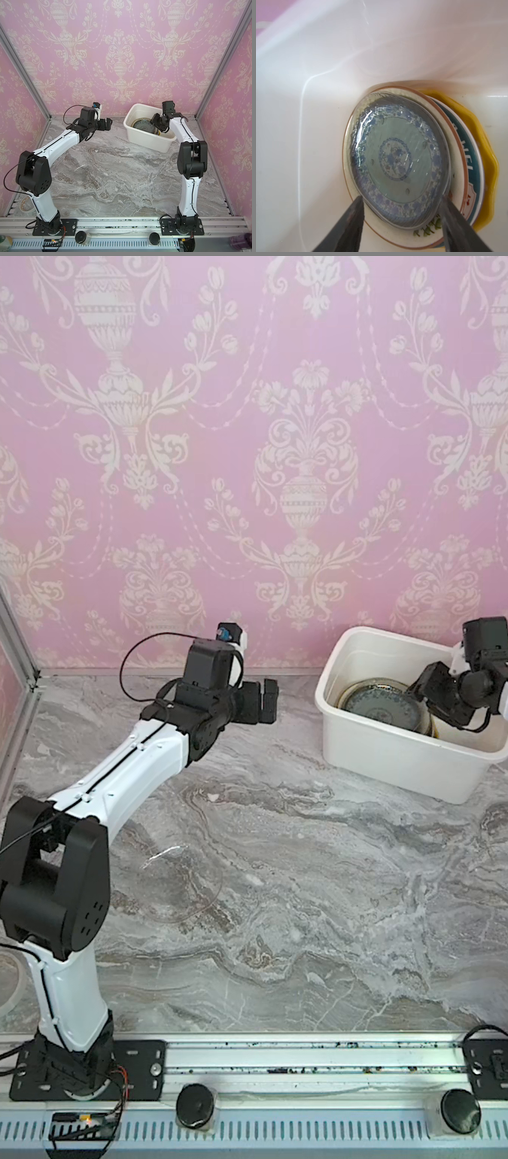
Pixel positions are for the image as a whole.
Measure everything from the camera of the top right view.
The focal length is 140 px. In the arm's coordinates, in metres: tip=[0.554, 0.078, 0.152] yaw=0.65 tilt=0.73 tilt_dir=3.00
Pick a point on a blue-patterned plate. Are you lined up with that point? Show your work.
Blue-patterned plate: at (394, 157)
Spot straight below the gripper: (436, 174)
Gap right in the image: about -0.060 m
Gap up in the image: about 0.010 m
Image right, in the arm's axes = (cos(yaw), sin(yaw)) = (cos(0.65), sin(0.65)) = (0.796, 0.605)
Image up, in the arm's axes = (-sin(yaw), cos(yaw)) = (-0.605, 0.796)
Move = gap right * image right + gap up * image up = -0.060 * (0.796, 0.605) + 0.010 * (-0.605, 0.796) = (-0.054, -0.028) m
New position = tip + move = (0.554, 0.078) + (-0.054, -0.028) = (0.500, 0.050) m
Length of the move = sqrt((-0.054)^2 + (-0.028)^2) = 0.061 m
Lined up (within 0.02 m)? 0.061 >= 0.02, so no
